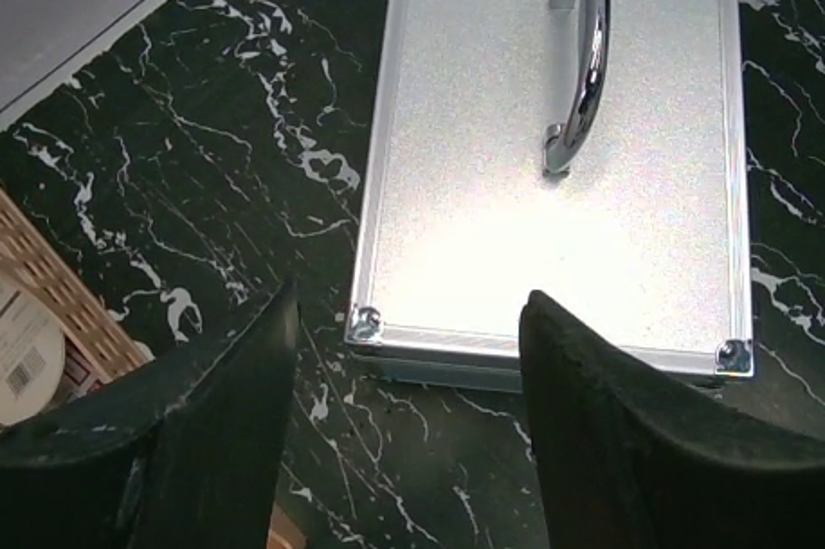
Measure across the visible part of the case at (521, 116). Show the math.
True span ≈ 15.4 cm
Endpoints: (375, 107), (742, 130)
Apparent span = √((742 - 375)² + (130 - 107)²) = 368 px
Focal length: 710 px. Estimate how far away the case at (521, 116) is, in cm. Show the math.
Distance from the camera = focal length · true span / apparent span = 710 · 15.4 / 368 = 29.7 cm
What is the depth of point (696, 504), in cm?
5.7
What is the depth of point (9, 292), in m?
0.397
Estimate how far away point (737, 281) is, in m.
0.273
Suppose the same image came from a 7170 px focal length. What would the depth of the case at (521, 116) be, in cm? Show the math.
Distance from the camera = focal length · true span / apparent span = 7170 · 15.4 / 368 = 300.0 cm
